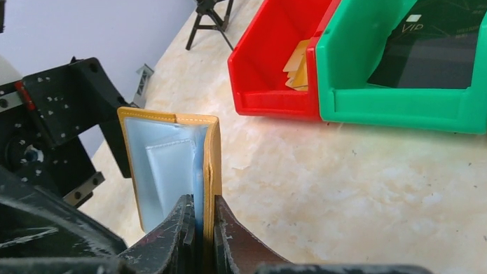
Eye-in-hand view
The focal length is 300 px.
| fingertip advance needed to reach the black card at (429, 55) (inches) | 6 |
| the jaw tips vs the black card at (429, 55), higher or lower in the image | lower |
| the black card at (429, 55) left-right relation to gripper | right |
